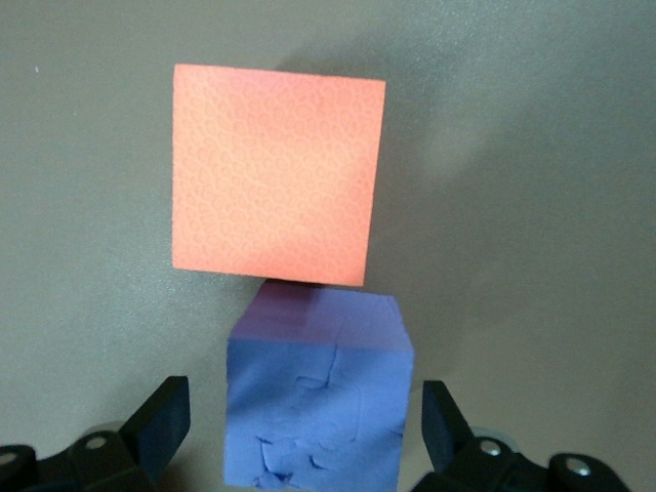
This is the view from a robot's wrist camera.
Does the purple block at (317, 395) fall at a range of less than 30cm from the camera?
yes

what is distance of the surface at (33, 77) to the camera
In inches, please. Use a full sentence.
In this image, the depth of the surface at (33, 77) is roughly 6.8in.

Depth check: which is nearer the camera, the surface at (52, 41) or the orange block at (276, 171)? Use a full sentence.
Out of the surface at (52, 41) and the orange block at (276, 171), closest to the camera is the orange block at (276, 171).

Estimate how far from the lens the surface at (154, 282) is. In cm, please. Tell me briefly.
From the lens, the surface at (154, 282) is about 19.1cm away.

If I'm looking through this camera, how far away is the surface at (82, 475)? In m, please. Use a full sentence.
The range from the camera to the surface at (82, 475) is 0.091m.

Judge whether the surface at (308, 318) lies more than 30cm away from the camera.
no

